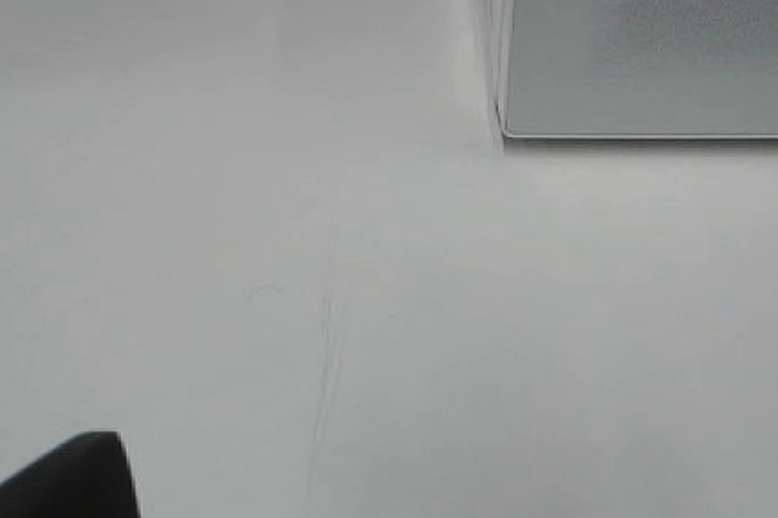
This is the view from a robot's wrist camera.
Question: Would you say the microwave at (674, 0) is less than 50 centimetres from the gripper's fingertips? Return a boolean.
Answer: true

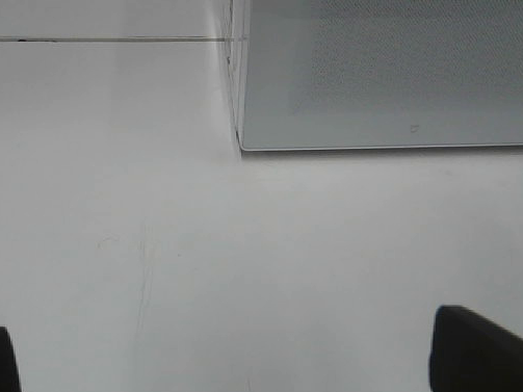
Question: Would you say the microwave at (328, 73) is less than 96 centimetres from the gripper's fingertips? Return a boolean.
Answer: true

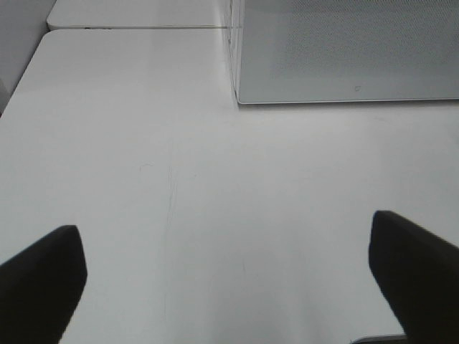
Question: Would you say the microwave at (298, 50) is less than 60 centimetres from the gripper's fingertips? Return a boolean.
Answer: true

